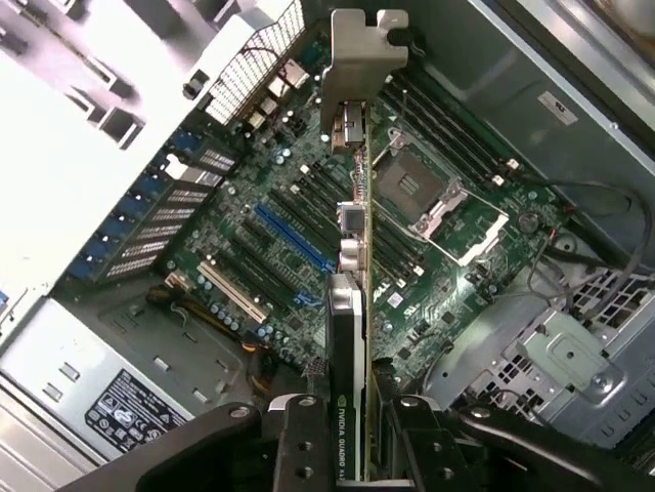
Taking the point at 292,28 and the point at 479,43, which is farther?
the point at 292,28

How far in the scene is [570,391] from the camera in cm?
34.1

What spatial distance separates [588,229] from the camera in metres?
0.411

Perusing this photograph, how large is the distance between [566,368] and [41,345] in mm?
408

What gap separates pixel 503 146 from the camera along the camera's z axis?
39.5cm

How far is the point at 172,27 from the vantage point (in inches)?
16.11

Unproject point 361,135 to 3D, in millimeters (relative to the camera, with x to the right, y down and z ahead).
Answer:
(13, -41, 145)

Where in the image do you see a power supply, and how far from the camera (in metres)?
(92,388), 0.281 metres

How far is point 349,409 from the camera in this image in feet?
0.450

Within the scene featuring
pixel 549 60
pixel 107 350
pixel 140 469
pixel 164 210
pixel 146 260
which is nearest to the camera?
pixel 140 469

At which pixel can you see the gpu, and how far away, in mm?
[348, 338], 138 mm

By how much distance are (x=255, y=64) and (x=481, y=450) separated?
0.317 meters

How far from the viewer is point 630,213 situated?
12.89 inches

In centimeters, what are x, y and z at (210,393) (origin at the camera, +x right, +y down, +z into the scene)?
(-9.2, 11.3, 31.9)

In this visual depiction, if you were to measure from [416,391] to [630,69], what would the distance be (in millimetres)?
399

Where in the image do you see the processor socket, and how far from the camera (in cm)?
[420,190], 40.1 cm

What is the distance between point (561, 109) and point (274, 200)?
0.252m

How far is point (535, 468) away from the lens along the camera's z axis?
0.085 meters

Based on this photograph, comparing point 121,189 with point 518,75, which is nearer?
point 121,189

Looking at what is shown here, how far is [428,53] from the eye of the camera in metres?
0.370

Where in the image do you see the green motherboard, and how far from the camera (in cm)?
[297,205], 40.8 cm
